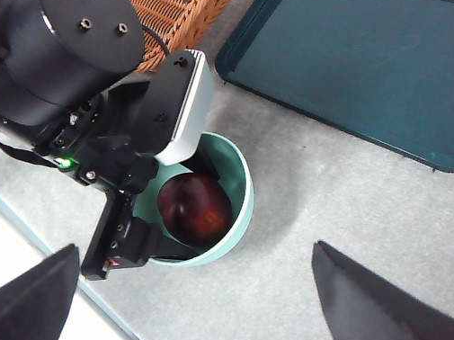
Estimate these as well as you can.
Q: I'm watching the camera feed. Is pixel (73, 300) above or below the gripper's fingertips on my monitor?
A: Below.
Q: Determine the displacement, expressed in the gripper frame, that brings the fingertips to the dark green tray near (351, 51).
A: 5.8 inches right, then 1.0 inches up, then 11.5 inches forward.
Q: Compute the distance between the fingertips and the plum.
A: Around 7.6 inches.
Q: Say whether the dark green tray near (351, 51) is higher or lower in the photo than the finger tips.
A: Higher.
